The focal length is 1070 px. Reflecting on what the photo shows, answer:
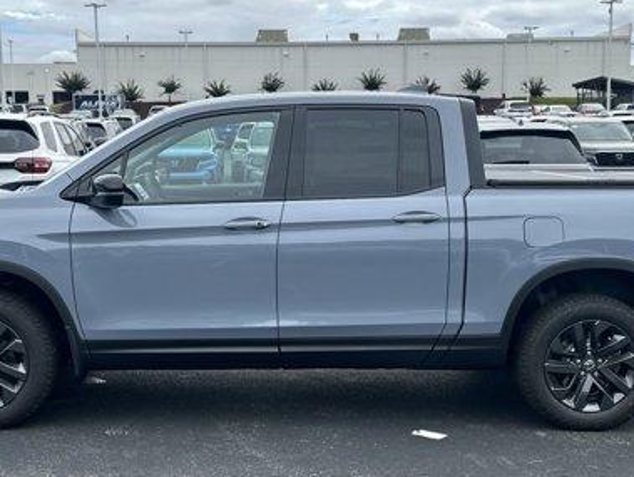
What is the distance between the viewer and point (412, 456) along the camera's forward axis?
5560mm

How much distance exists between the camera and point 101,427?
609 cm

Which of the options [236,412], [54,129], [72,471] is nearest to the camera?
[72,471]

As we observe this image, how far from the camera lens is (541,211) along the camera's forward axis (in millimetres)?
5843

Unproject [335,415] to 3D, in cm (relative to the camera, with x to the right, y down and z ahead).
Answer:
(11, 106, 632)

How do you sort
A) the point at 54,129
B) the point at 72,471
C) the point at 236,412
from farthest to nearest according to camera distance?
1. the point at 54,129
2. the point at 236,412
3. the point at 72,471

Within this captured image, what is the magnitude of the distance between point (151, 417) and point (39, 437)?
692 millimetres

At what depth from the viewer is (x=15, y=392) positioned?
233 inches

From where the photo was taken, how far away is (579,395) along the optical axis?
5975mm

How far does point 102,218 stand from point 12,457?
1352 mm

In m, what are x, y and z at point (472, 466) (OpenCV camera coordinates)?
(0.80, 1.16, 5.40)

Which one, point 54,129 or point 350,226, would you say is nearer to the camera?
point 350,226

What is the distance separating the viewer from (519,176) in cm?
627

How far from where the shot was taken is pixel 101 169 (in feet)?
19.4

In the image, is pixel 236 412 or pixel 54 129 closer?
pixel 236 412

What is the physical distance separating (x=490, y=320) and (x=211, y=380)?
2.17 meters

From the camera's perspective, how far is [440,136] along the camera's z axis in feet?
19.7

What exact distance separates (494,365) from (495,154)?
6930mm

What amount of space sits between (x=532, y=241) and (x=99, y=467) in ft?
8.49

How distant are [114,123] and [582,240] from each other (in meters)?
28.6

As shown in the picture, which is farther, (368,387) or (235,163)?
(368,387)

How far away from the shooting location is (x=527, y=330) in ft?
19.6

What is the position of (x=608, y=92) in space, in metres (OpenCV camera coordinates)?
(17.87, -8.92, 65.67)
